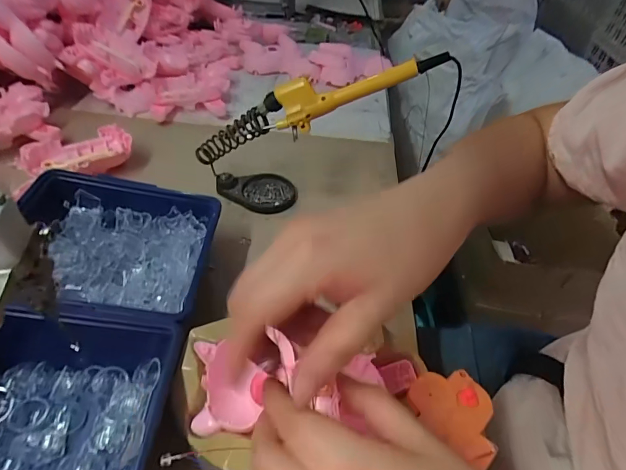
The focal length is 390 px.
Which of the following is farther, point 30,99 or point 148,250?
point 30,99

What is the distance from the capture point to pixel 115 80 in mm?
570

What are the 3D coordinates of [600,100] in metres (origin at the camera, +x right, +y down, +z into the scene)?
(0.201, -0.094, 0.269)

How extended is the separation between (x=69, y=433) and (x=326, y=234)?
0.815ft

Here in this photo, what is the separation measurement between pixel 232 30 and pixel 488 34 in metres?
0.645

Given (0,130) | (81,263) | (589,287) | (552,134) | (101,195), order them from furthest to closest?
(589,287) → (0,130) → (101,195) → (81,263) → (552,134)

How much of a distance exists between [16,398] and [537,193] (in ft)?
1.403

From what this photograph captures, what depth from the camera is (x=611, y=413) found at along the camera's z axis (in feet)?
0.676

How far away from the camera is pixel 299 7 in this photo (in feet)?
3.525

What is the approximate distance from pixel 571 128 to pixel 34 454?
0.438 metres

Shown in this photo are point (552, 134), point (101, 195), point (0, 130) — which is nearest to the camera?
point (552, 134)

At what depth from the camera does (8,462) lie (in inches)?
9.97

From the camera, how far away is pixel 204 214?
1.242 ft

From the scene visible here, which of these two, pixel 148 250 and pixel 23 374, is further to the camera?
pixel 148 250

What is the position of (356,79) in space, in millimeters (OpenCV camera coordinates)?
(83, -296, 732)

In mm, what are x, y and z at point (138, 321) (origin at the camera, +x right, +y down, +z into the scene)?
(-126, 62, 277)

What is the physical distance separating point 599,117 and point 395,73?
17.7cm

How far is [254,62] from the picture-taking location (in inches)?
27.97

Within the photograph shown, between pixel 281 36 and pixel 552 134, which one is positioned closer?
pixel 552 134

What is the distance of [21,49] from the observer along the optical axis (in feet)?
1.584

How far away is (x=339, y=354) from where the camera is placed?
0.169 m

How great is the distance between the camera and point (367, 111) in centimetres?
63.0

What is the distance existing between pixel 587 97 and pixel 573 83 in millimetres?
826
